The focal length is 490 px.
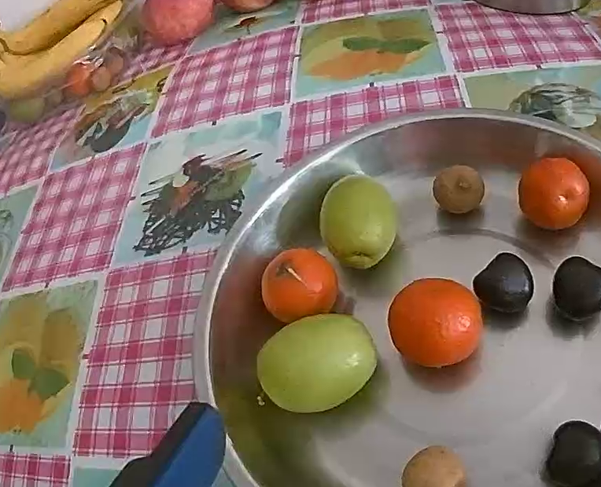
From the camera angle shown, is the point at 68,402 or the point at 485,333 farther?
the point at 68,402

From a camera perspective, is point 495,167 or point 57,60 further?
point 57,60

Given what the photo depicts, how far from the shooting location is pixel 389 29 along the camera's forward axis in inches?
14.93

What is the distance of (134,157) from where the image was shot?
37.9 cm

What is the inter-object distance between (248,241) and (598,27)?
0.333 metres

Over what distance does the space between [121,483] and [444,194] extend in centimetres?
20.6

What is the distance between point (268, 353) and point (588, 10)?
396mm

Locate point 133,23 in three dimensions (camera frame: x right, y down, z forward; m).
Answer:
(-0.205, -0.251, 0.497)

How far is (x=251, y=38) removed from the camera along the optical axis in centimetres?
43.6

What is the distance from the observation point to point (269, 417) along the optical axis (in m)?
0.206

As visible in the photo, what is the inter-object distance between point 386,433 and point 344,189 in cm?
11.9

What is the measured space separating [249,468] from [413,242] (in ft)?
0.461

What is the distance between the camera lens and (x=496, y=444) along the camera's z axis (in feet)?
0.574

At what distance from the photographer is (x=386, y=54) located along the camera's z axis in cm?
35.6

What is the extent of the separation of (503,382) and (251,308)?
0.125m

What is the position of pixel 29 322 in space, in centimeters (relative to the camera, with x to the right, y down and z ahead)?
(-20.1, 5.2, 30.9)

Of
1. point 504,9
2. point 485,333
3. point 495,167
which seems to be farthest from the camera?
point 504,9

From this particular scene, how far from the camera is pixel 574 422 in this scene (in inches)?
6.20

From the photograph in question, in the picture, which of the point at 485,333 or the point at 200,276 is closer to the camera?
the point at 485,333

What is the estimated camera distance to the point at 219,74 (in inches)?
16.06

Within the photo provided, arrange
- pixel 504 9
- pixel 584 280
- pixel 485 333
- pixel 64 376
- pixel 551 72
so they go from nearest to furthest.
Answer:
1. pixel 584 280
2. pixel 485 333
3. pixel 64 376
4. pixel 551 72
5. pixel 504 9

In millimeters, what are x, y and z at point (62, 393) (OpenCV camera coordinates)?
(-152, 87, 263)

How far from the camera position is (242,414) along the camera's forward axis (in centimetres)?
19.9
